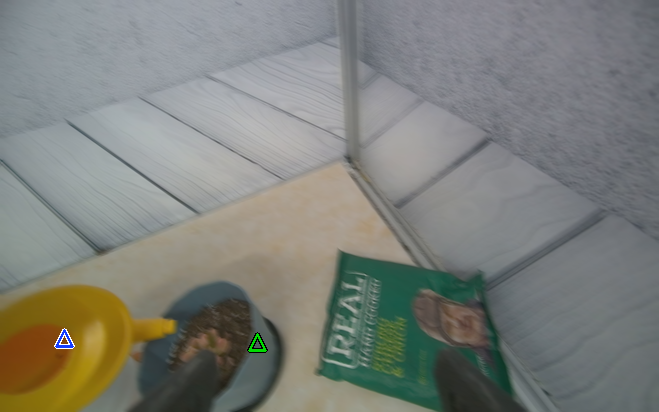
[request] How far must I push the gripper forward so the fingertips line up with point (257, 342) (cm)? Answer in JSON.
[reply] {"value_cm": 10.9}
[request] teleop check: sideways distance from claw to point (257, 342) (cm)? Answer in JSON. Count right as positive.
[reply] {"right_cm": -7.8}
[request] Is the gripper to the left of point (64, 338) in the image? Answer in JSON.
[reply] {"value": false}
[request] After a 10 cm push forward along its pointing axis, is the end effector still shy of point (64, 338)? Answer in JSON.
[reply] {"value": false}
